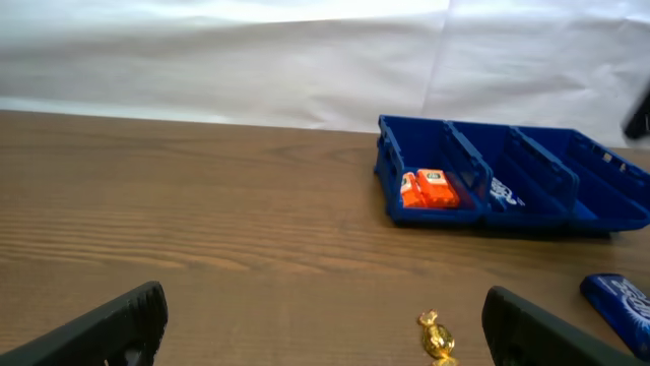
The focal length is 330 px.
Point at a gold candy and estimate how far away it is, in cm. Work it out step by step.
Location: (437, 336)
Edge pixels: (424, 347), (450, 334)
Apparent size = √((450 − 424)² + (347 − 334)²) = 29 px
True size ≈ 2.4 cm
Depth = focal length × true size ÷ apparent size = 330 × 2.4 ÷ 29 = 27.3 cm
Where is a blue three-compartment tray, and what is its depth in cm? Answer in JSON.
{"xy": [535, 151], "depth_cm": 41.3}
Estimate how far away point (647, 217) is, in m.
0.37
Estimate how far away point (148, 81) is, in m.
0.55
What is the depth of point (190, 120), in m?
0.59
